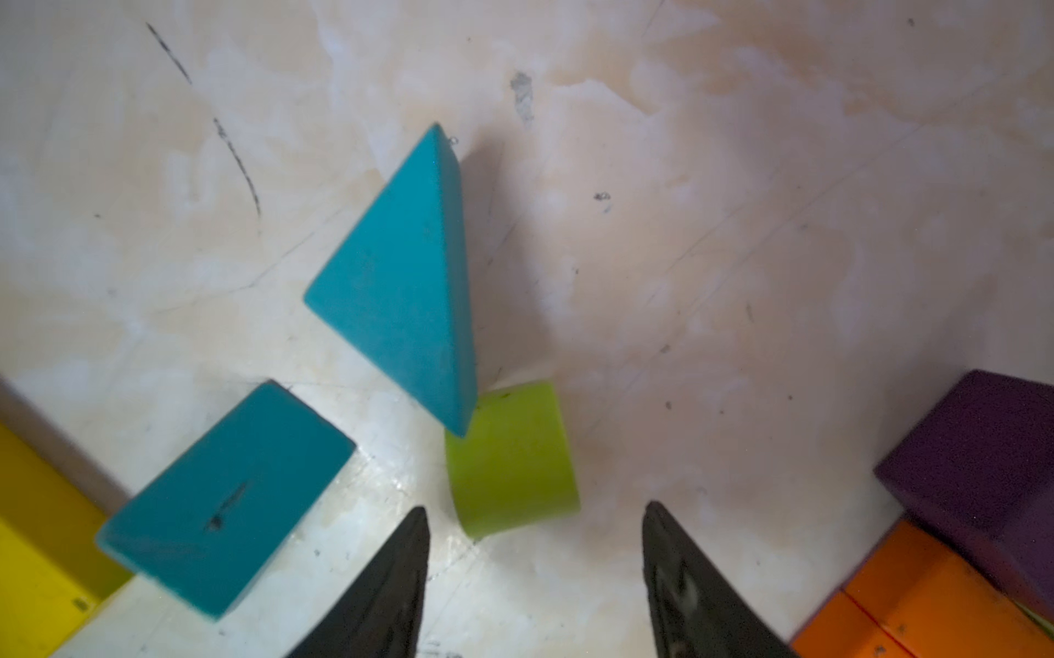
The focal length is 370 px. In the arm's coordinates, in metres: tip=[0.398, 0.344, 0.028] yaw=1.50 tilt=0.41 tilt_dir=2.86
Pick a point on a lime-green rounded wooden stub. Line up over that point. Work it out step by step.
Lime-green rounded wooden stub: pixel (514, 456)
Where the gripper would land: (532, 534)
Offset right in the image ≈ -0.004 m
Offset up in the image ≈ 0.021 m
Image right, in the arm's axes = (cos(yaw), sin(yaw)) = (cos(1.50), sin(1.50)) = (0.071, 0.997)
Image up, in the arm's axes = (-sin(yaw), cos(yaw)) = (-0.997, 0.071)
Move = offset right × image right + offset up × image up = -0.004 × (0.071, 0.997) + 0.021 × (-0.997, 0.071) = (-0.021, -0.002) m
Goal = tip + move = (0.398, 0.344) + (-0.021, -0.002) = (0.377, 0.342) m
Length of the move = √((-0.021)² + (-0.002)²) = 0.021 m
Lined up already (within 0.02 m)? 0.021 ≥ 0.02, so no
